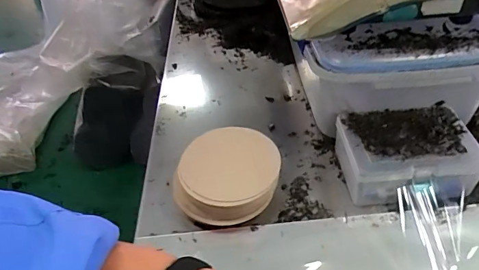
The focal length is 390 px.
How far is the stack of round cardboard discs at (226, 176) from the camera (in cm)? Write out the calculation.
Edge pixels: (172, 177), (279, 177)
Physical span ≈ 15.2 cm
Span in the image = 279 − 172 = 107 px
Distance from the camera = focal length × physical span / span in the image = 390 × 15.2 / 107 = 55.4 cm
